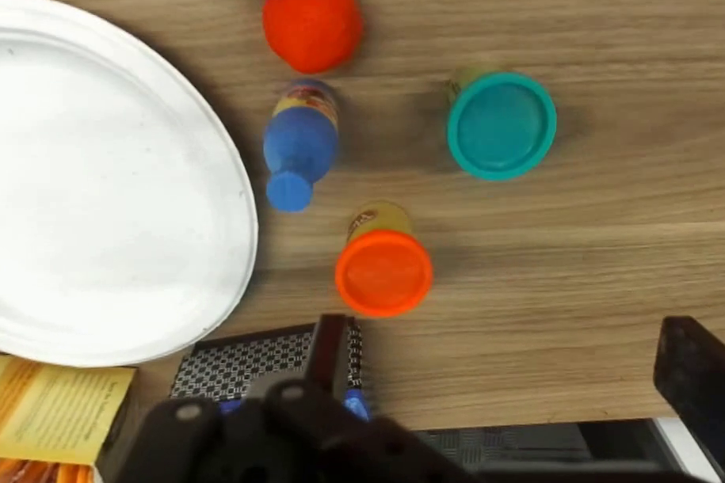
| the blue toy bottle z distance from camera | 0.242 m |
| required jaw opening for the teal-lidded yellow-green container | 0.051 m |
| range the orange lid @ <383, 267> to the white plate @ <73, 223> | 0.184 m |
